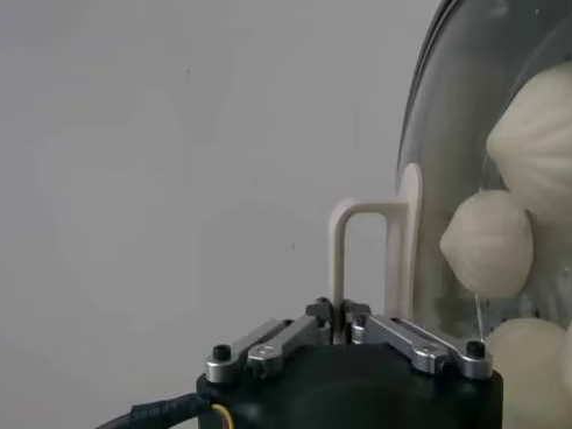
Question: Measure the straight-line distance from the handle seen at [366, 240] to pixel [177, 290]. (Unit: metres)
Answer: 0.276

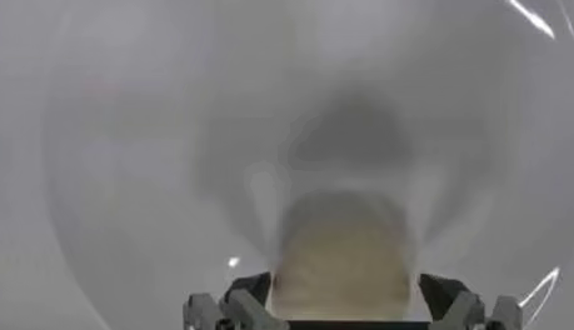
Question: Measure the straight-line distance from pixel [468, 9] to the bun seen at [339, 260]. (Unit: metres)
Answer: 0.173

